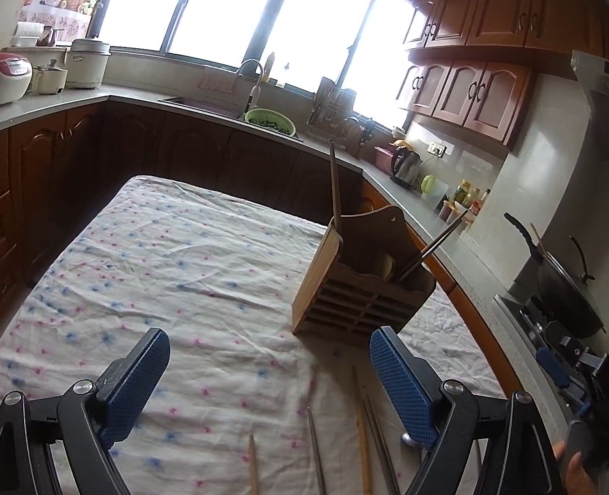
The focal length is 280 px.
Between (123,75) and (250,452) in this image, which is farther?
(123,75)

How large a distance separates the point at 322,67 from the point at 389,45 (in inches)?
24.40

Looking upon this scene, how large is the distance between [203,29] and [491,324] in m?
2.325

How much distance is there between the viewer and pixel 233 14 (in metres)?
1.485

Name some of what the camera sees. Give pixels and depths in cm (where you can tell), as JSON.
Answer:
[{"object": "wok", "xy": [564, 291]}, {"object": "green colander", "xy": [270, 120], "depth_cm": 160.0}, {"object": "slatted wooden utensil holder", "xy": [356, 291], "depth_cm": 32.2}, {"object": "cloth-covered table", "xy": [172, 273], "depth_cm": 34.2}, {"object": "kettle", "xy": [404, 166], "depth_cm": 155.9}]

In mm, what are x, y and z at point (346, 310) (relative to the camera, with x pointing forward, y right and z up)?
(336, 52, -76)

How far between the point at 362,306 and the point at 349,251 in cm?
7.0

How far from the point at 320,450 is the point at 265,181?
135.4 centimetres

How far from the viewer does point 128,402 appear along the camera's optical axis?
0.213 feet

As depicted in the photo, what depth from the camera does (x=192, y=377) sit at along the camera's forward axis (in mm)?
237

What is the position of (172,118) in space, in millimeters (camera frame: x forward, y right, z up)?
(1177, -632, 646)

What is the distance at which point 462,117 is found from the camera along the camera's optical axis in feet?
3.762

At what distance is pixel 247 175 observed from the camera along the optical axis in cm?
141.3

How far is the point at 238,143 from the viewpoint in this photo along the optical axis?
1.311 m

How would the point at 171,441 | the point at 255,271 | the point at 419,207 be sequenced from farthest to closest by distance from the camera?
1. the point at 419,207
2. the point at 255,271
3. the point at 171,441

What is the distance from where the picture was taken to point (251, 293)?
0.380m

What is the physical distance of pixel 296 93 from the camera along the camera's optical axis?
1700mm

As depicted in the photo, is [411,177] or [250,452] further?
[411,177]
